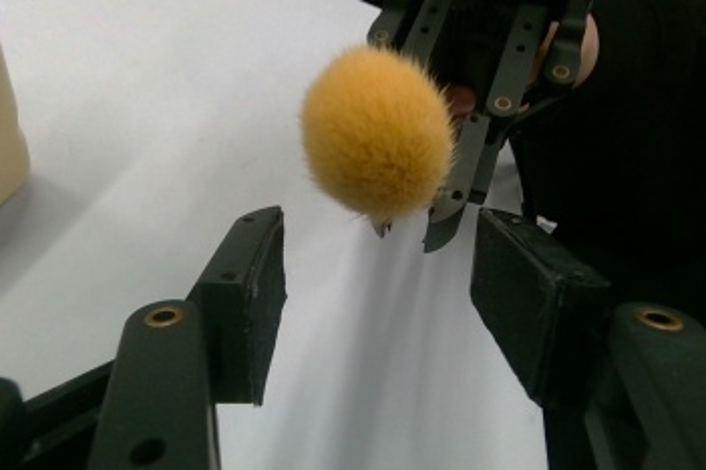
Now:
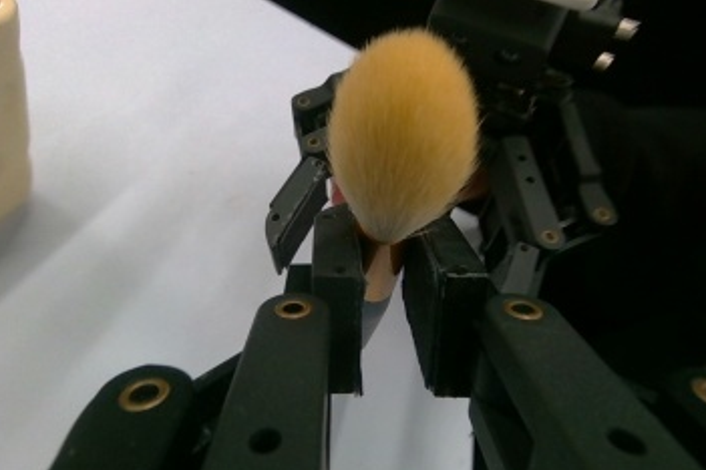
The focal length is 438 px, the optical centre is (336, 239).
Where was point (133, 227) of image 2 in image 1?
[144, 202]
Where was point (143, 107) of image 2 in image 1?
[142, 77]
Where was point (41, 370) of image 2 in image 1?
[60, 359]
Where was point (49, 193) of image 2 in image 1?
[51, 174]
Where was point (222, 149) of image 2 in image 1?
[231, 113]
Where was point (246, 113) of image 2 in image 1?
[252, 73]
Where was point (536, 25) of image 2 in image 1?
moved
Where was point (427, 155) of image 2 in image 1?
moved
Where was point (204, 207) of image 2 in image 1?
[218, 174]
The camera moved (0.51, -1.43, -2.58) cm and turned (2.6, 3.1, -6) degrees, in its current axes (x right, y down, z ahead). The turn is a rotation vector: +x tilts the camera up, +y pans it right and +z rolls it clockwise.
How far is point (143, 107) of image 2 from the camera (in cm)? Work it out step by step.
Same point in image 1: (142, 77)
Lens distortion: small
Without the rotation = (142, 77) rotated by (-2.6, -3.1, 6) degrees = (134, 75)
Disparity in y = 75 - 107 = -32 px
Pixels from centre = 75 - 239 = -164 px
Depth = (focal length × move down - pixels from centre × move ahead) / disparity = (438 × (-1.43) - (-164) × (-2.58)) / (-32) = (-626.34 - 423.12) / (-32) = -1049.46 / (-32) = 32.8 cm
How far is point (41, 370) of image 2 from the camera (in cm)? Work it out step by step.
Same point in image 1: (60, 359)
Lens distortion: small
Without the rotation = (60, 359) rotated by (-2.6, -3.1, 6) degrees = (9, 353)
Disparity in x = 9 - 41 = -32 px
Pixels from centre = 9 - 336 = -327 px
Depth = (focal length × move right - pixels from centre × move ahead) / disparity = (438 × 0.51 - (-327) × (-2.58)) / (-32) = (223.38 - 843.66) / (-32) = -620.28 / (-32) = 19.4 cm
